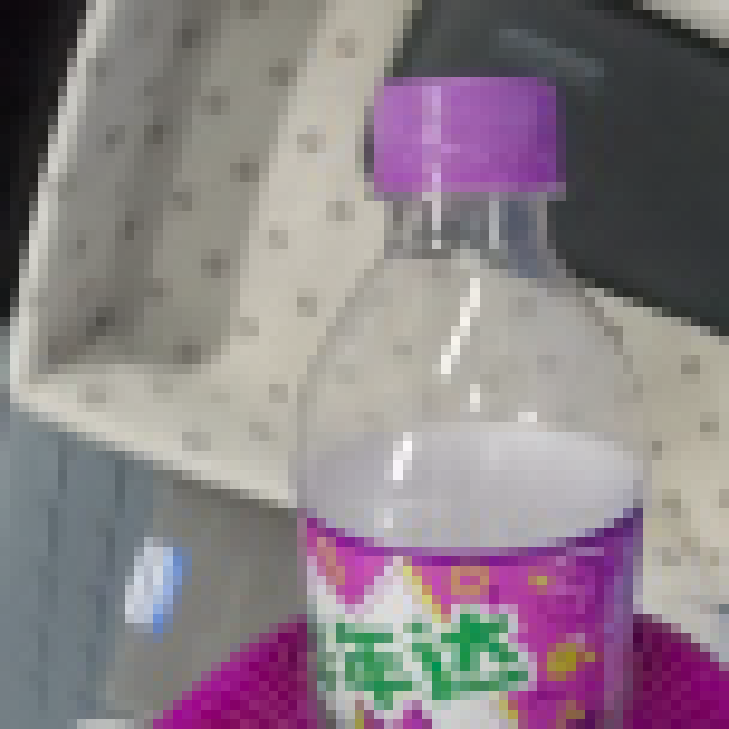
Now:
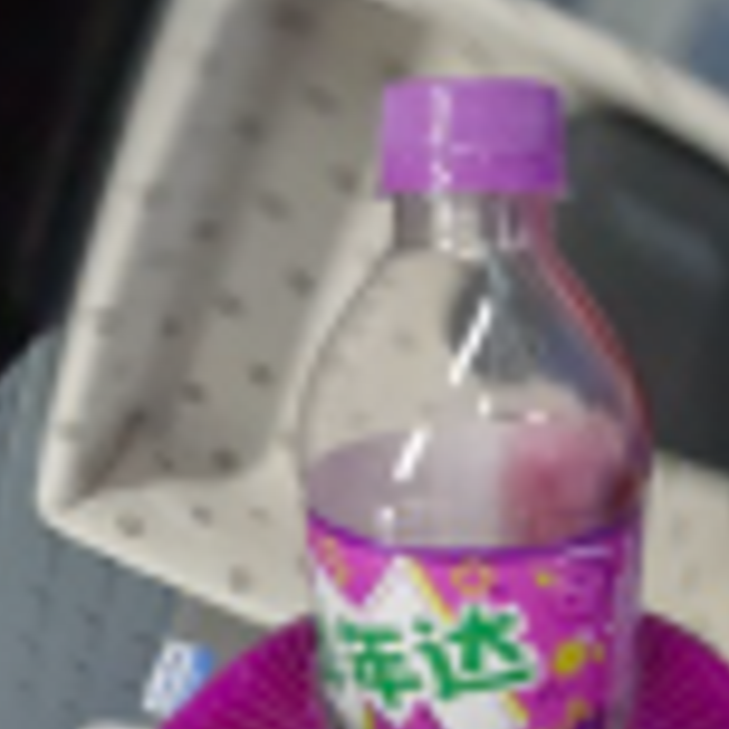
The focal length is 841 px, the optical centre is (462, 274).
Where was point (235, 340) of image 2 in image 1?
[188, 233]
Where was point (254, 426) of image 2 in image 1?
[212, 317]
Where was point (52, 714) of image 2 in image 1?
[62, 709]
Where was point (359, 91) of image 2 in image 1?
out of view
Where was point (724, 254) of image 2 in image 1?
[610, 68]
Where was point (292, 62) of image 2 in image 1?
out of view
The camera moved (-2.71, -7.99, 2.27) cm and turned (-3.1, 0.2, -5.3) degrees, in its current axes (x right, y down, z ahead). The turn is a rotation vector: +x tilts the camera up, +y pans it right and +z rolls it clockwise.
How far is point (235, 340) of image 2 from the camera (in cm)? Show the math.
Same point in image 1: (188, 233)
Lens distortion: too large to triangulate
Estimated depth ≈ 35.6 cm
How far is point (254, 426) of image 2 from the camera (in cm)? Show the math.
Same point in image 1: (212, 317)
Lens distortion: too large to triangulate
Estimated depth ≈ 36.9 cm
